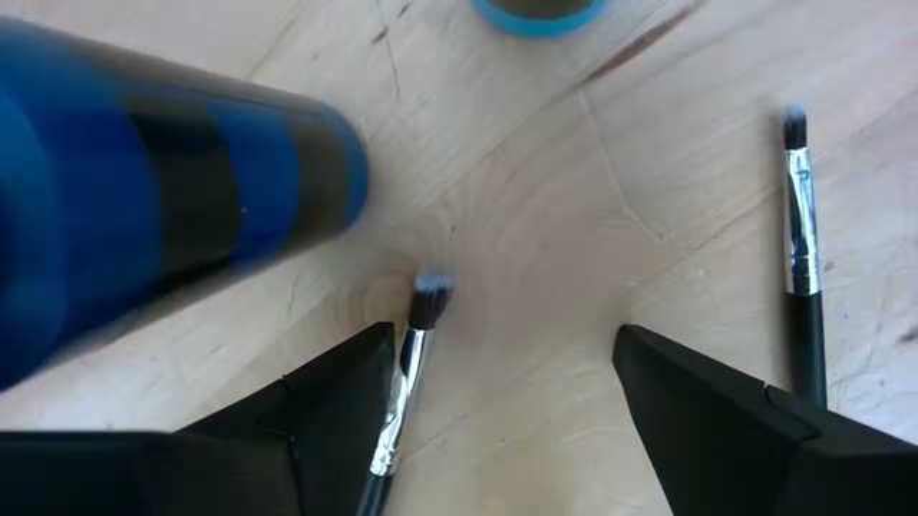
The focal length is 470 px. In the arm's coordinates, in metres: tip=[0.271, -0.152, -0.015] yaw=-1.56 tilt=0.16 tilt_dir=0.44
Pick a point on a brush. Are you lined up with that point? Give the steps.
Brush: pixel (402, 376)
Where the gripper would land: (506, 343)
Offset right in the picture ≈ -0.024 m
Offset up in the picture ≈ -0.008 m
Picture right, in the arm's axes = (cos(yaw), sin(yaw)) = (cos(-1.56), sin(-1.56)) = (0.011, -1.000)
Picture up, in the arm's axes = (-sin(yaw), cos(yaw)) = (1.000, 0.011)
Move = offset right · picture right + offset up · picture up = -0.024 · (0.011, -1.000) + (-0.008) · (1.000, 0.011) = (-0.008, 0.024) m
Goal = tip + move = (0.271, -0.152) + (-0.008, 0.024) = (0.263, -0.128) m
Distance to move = √((-0.008)² + 0.024²) = 0.025 m
Lined up (within 0.02 m)? 0.025 ≥ 0.02, so no
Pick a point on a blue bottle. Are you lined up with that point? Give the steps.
Blue bottle: pixel (158, 215)
Where the gripper would land: (506, 343)
Offset right in the picture ≈ -0.037 m
Offset up in the picture ≈ 0.036 m
Picture right, in the arm's axes = (cos(yaw), sin(yaw)) = (cos(-1.56), sin(-1.56)) = (0.011, -1.000)
Picture up, in the arm's axes = (-sin(yaw), cos(yaw)) = (1.000, 0.011)
Move = offset right · picture right + offset up · picture up = -0.037 · (0.011, -1.000) + 0.036 · (1.000, 0.011) = (0.036, 0.037) m
Goal = tip + move = (0.271, -0.152) + (0.036, 0.037) = (0.307, -0.115) m
Distance to move = √(0.036² + 0.037²) = 0.052 m
Lined up (within 0.02 m)? 0.052 ≥ 0.02, so no
